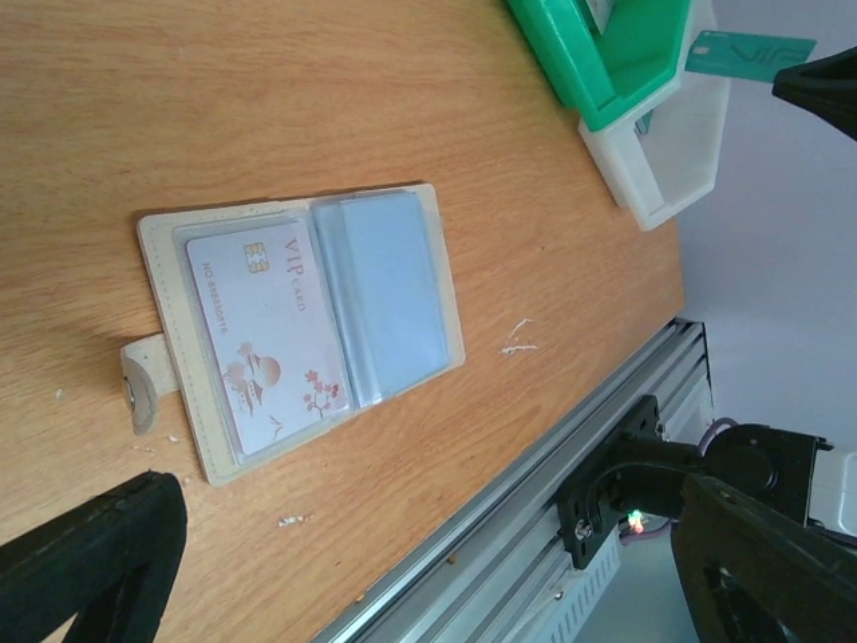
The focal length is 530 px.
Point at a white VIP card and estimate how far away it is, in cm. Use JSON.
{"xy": [272, 331], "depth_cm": 21.5}
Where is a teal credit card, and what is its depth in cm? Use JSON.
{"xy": [747, 56], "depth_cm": 41.5}
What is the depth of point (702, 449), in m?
0.42
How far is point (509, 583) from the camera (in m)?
0.35
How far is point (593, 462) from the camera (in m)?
0.42
